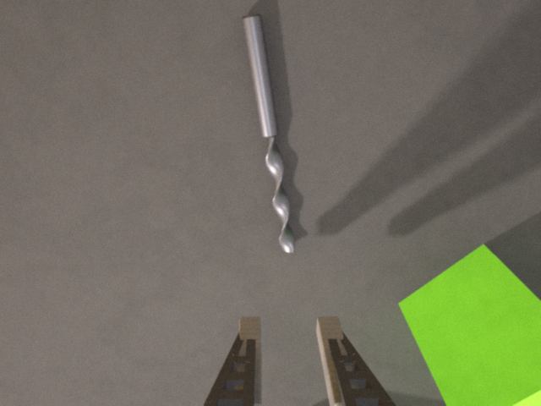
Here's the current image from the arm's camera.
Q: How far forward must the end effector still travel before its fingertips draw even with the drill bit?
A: Roughly 2.0 centimetres.
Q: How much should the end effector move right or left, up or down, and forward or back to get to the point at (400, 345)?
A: 5.7 centimetres right, 3.8 centimetres down, 2.9 centimetres forward.
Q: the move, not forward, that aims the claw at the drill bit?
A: 0.8 centimetres left, 7.3 centimetres up.
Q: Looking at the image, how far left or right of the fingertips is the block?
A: 6.8 centimetres right.
